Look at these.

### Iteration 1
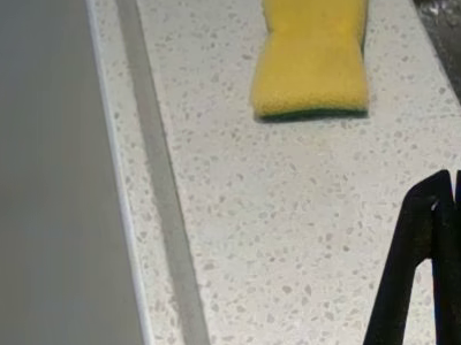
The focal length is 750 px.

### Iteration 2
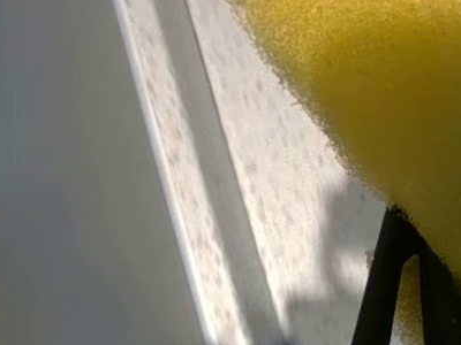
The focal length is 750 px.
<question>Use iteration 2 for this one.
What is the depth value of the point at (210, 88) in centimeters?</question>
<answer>around 35.1 cm</answer>
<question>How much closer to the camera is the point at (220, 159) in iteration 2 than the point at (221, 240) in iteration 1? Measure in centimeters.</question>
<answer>5.2 cm</answer>
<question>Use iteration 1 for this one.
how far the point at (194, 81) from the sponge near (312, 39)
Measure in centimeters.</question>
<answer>around 7.1 cm</answer>
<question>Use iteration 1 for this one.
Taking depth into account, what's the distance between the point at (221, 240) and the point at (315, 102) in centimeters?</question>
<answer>around 8.6 cm</answer>
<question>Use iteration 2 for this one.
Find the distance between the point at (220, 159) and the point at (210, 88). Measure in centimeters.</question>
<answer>around 3.8 cm</answer>
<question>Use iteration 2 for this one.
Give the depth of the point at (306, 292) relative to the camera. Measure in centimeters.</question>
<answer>around 32.2 cm</answer>
